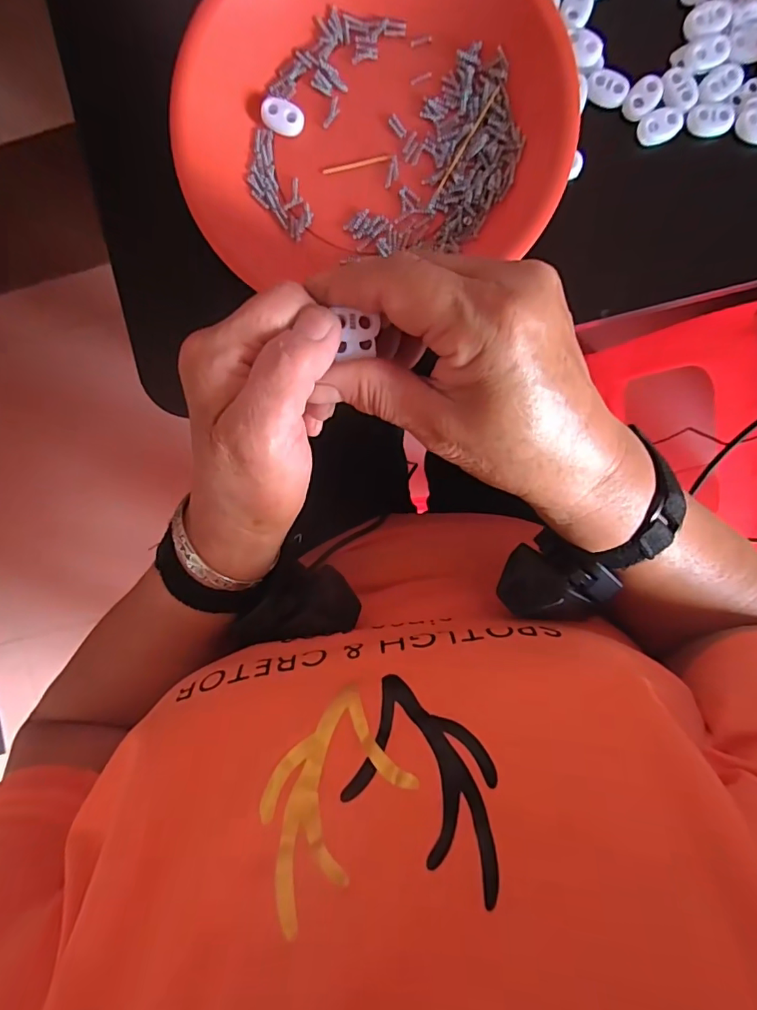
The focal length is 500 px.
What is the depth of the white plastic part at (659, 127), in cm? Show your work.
Endpoints: (637, 140), (683, 114)
Actual span: about 2.7 cm
Apparent span = sqrt((683 - 637)^2 + (140 - 114)^2) = 53 px
Depth = focal length * actual span / apparent span = 500 * 2.7 / 53 = 25.5 cm
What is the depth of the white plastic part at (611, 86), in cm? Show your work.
Endpoints: (605, 67), (605, 109)
Actual span: about 2.2 cm
Apparent span = 109 - 67 = 42 px
Depth = focal length * actual span / apparent span = 500 * 2.2 / 42 = 26.2 cm
